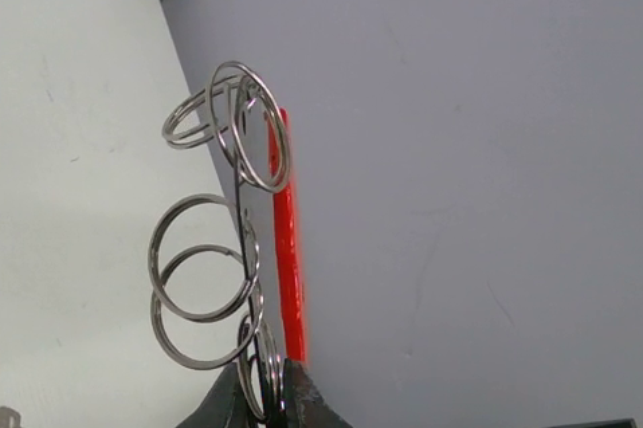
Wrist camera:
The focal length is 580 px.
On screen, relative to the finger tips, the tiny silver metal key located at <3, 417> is lower.
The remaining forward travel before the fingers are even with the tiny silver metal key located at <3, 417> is 12.6 cm.
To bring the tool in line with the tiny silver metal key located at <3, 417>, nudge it left.
